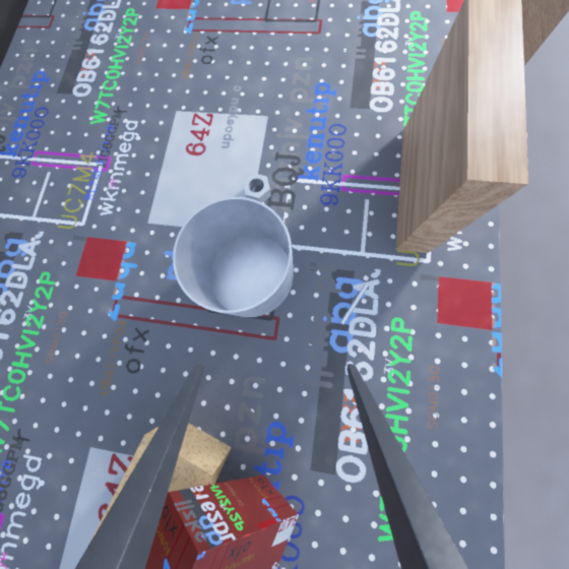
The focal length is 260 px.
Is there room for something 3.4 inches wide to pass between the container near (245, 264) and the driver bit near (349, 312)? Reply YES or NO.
NO.
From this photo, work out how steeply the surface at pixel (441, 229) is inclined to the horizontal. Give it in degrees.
Roughly 90 degrees.
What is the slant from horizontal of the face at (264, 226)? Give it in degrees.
Roughly 88 degrees.
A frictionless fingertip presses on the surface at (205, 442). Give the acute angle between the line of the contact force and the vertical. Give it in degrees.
Roughly 90 degrees.
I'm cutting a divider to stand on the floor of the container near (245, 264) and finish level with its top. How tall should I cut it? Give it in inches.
Roughly 2.8 inches.
